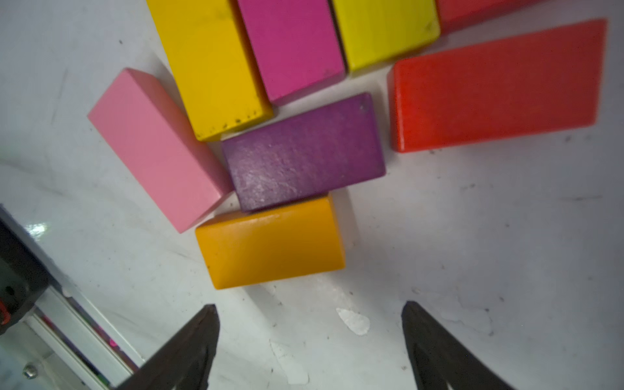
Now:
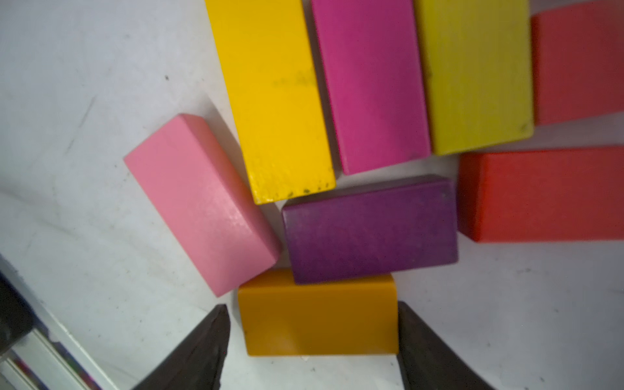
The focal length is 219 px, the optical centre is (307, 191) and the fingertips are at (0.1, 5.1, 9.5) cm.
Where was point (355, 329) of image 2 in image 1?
[303, 250]
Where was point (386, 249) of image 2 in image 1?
[317, 168]
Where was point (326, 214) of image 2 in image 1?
[259, 141]
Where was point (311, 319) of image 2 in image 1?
[262, 246]
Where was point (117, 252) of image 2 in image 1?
[102, 208]
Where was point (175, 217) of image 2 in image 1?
[134, 163]
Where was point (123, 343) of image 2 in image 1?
[119, 291]
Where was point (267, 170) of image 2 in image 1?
[202, 105]
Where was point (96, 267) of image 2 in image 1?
[88, 223]
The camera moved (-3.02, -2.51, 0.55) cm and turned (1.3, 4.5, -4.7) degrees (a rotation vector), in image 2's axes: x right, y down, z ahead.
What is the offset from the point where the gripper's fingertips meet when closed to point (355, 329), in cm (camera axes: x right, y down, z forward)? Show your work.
In image 1: (303, 250)
Lens distortion: small
Corrected for the turn = (303, 250) rotated by (-1.3, -4.5, 4.7) degrees = (281, 254)
Disparity in y = 254 - 329 = -75 px
Pixels from centre = 254 - 191 = 63 px
Depth = (focal length * move down - pixels from centre * move ahead) / disparity = (219 * (-2.51) - 63 * 0.55) / (-75) = (-549.69 - 34.65) / (-75) = -584.34 / (-75) = 7.8 cm
Right of the camera: about 1.7 cm
Down from the camera: about 4.6 cm
Offset = (right, down, depth) - fingertips = (1.7, 4.6, 7.8) - (0.1, 5.1, 9.5) = (1.6, -0.5, -1.7) cm
Between the fingers? maybe
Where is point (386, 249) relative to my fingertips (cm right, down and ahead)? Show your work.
In image 1: (317, 168)
Lens distortion: small
Corrected for the turn = (317, 168) rotated by (-1.3, -4.5, 4.7) degrees = (301, 173)
Disparity in x = 301 - 386 = -85 px
Pixels from centre = 301 - 307 = -6 px
Depth = (focal length * move right - pixels from centre * move ahead) / disparity = (219 * (-3.02) - (-6) * 0.55) / (-85) = (-661.38 - (-3.3)) / (-85) = -658.08 / (-85) = 7.7 cm
Right of the camera = (x - centre x) * depth / focal length = (386 - 307) * 7.7 / 219 = 2.8 cm
Down from the camera = (y - centre y) * depth / focal length = (249 - 191) * 7.7 / 219 = 2.0 cm
Offset = (right, down, depth) - fingertips = (2.8, 2.0, 7.7) - (0.1, 5.1, 9.5) = (2.7, -3.1, -1.8) cm
Between the fingers? no
